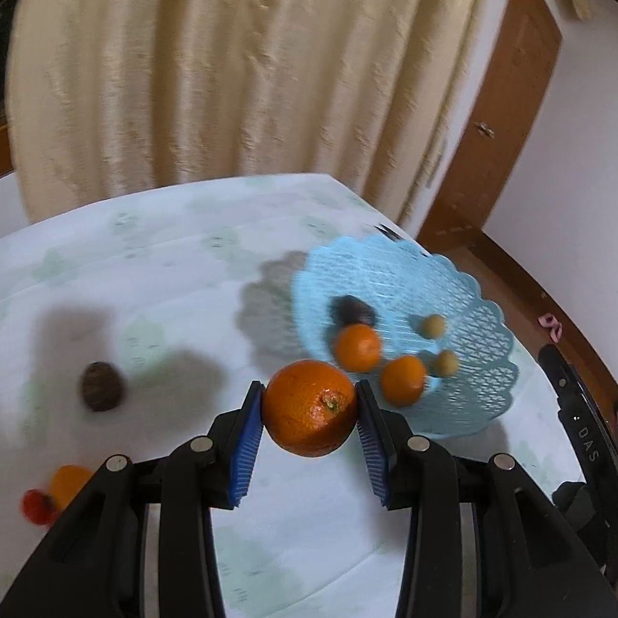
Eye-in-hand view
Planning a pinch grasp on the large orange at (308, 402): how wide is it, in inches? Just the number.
1.3
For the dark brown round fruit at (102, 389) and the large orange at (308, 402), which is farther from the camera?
dark brown round fruit
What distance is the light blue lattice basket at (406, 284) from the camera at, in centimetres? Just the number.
31.3
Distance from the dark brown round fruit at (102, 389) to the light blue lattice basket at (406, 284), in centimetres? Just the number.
30.9
